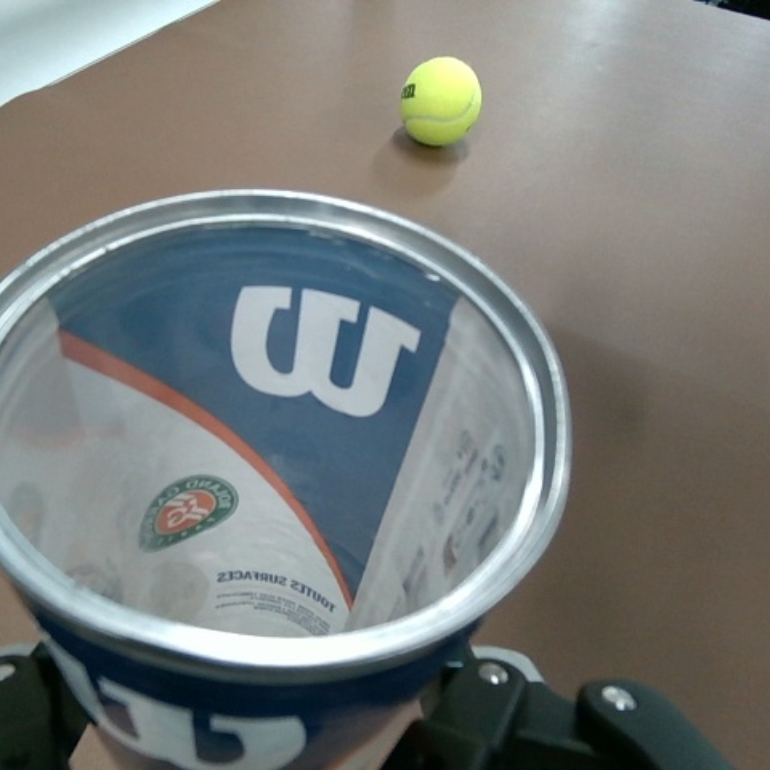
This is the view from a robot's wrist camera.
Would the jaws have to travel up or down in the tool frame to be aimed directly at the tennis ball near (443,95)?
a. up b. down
a.
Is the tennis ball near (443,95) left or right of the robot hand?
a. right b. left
a.
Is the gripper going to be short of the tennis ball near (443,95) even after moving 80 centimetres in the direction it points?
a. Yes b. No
b.
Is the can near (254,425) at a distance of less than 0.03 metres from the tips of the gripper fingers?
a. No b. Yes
a.
